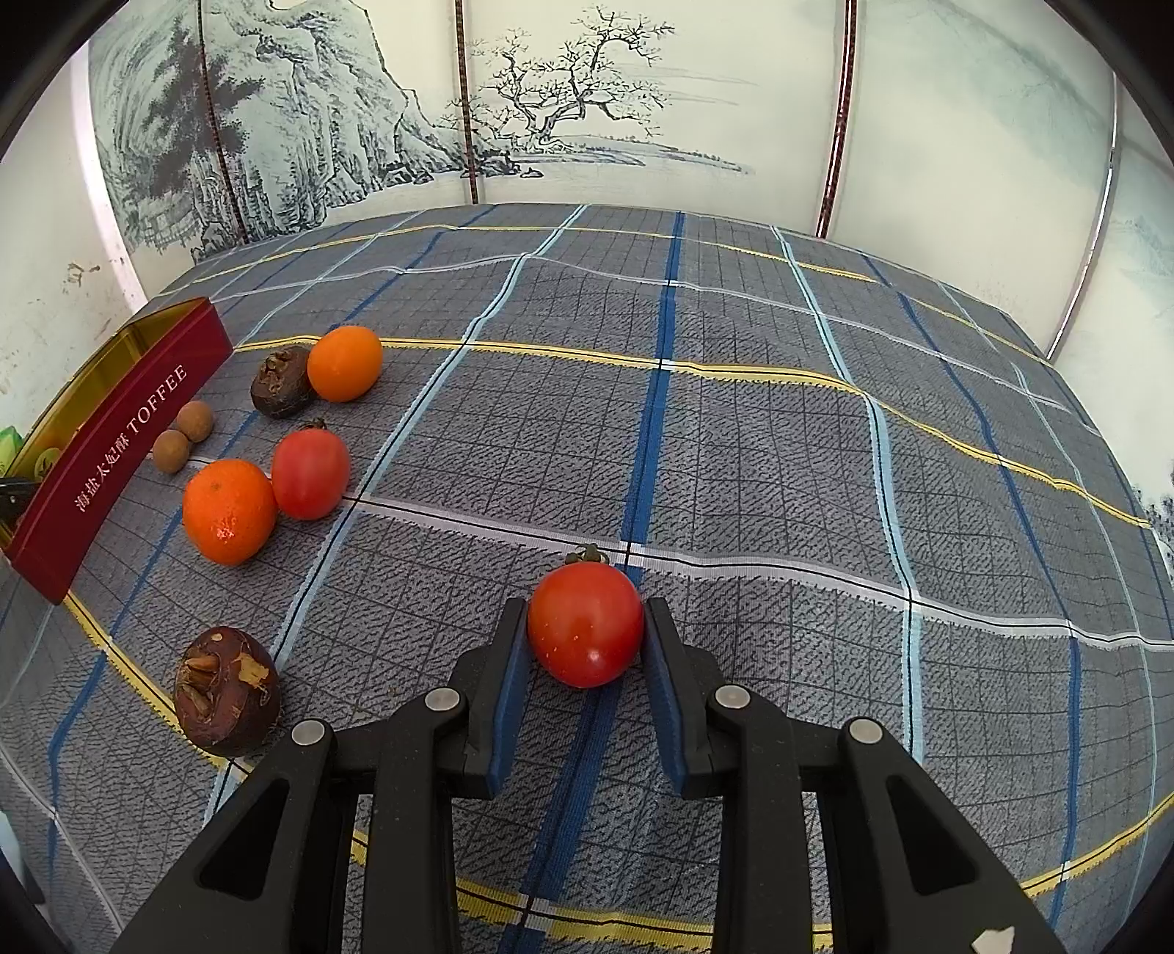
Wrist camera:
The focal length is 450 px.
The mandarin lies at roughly 4.8in from the camera.
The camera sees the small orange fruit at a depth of 7.1in.
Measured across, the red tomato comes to 1.2in.
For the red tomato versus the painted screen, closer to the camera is the red tomato.
